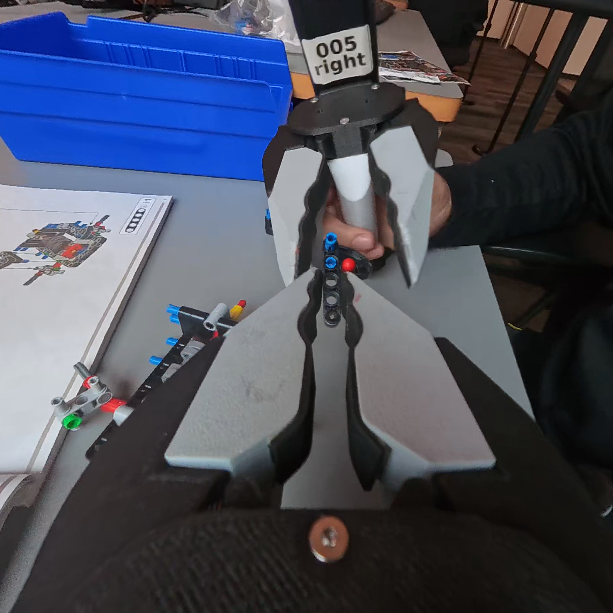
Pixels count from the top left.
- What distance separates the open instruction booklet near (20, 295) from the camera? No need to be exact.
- Roughly 24 cm
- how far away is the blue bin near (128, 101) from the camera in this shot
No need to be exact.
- Roughly 33 cm
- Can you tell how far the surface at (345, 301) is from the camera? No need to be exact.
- Roughly 13 cm
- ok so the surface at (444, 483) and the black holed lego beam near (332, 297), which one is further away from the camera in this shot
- The black holed lego beam near (332, 297)
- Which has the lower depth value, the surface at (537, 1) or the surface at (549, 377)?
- The surface at (549, 377)
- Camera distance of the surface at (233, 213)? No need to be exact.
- Roughly 34 cm
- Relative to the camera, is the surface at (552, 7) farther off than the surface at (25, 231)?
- Yep
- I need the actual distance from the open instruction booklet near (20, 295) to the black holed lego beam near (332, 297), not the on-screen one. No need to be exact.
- Roughly 23 cm
